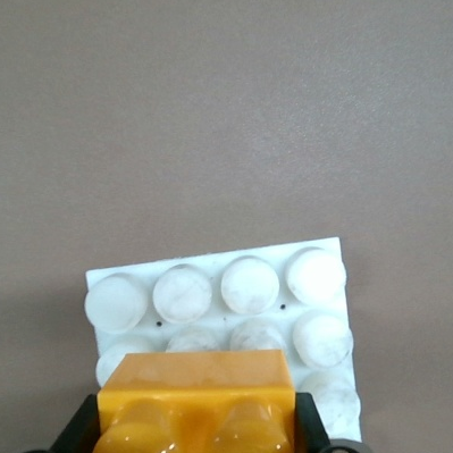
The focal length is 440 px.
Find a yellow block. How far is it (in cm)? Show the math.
Location: (206, 417)
Edges: (103, 432), (292, 428)
Span in pixels = √((292 - 103)² + (432 - 428)²) = 189 px
Actual span ≈ 5.7 cm
Distance = focal length × actual span / span in pixels = 440 × 5.7 / 189 = 13.3 cm
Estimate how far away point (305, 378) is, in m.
0.220
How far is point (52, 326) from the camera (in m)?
0.226
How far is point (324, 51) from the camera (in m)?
0.218
